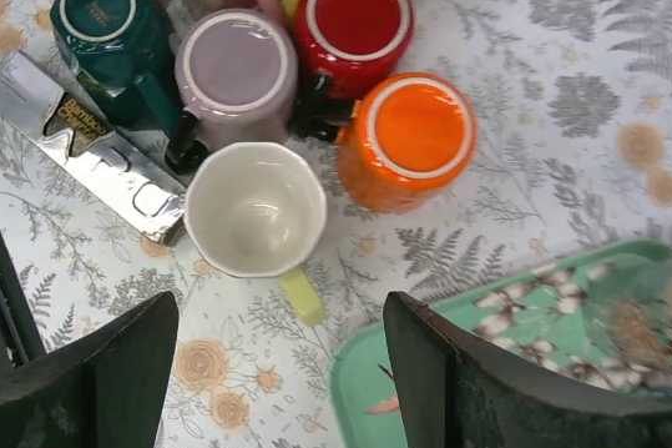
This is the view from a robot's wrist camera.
Measure the width of the orange-lined mug at [407, 140] from the image. Spell it out.
four inches
Which of the green tray at [545, 333] or the dark green mug at [112, 30] is the shorter distance from the camera?
the dark green mug
